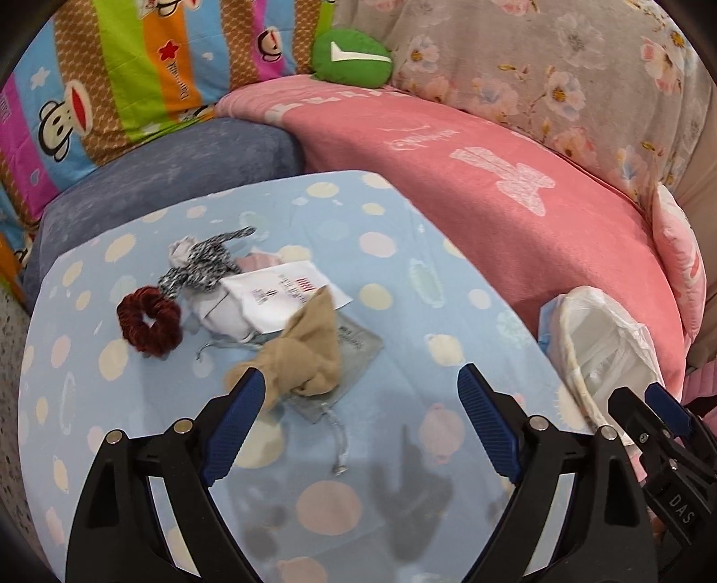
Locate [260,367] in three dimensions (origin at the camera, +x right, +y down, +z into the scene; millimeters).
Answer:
(-70, 54, 181)

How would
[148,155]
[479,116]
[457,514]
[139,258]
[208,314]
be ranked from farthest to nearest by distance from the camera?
[479,116] > [148,155] > [139,258] > [208,314] > [457,514]

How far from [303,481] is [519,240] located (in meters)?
0.437

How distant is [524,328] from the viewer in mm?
282

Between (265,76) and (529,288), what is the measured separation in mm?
1084

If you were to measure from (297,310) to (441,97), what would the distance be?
1.132 metres

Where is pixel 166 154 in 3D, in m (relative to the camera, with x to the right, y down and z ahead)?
(-0.514, -0.364, 0.532)

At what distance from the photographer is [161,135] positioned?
607mm

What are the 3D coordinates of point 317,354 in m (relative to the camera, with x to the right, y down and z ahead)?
(-0.030, 0.046, 0.193)

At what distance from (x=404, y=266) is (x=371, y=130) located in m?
0.364

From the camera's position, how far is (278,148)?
2.019 ft

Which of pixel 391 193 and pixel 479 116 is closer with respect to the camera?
pixel 391 193

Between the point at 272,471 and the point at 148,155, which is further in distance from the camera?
the point at 148,155

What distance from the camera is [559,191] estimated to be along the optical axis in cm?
48.6

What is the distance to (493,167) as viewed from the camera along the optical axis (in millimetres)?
477

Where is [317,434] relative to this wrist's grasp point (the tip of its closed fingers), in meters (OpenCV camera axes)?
(-0.032, 0.076, 0.061)

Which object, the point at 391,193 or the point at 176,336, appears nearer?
the point at 176,336

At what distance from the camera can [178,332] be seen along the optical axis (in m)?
0.220

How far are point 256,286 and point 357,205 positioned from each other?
0.228 meters

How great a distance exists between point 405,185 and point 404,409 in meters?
0.399

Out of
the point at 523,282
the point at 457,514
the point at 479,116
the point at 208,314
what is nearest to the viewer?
the point at 457,514

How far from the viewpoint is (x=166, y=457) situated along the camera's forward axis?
0.054 m

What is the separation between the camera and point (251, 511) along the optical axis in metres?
0.144

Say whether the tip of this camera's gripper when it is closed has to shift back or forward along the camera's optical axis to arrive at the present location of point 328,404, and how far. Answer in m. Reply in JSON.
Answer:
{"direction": "forward", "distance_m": 0.078}

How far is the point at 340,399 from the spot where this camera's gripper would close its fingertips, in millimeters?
99

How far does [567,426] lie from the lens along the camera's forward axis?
202mm

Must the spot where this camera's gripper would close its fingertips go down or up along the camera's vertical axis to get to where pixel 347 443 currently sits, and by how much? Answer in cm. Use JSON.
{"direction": "down", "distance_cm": 8.3}
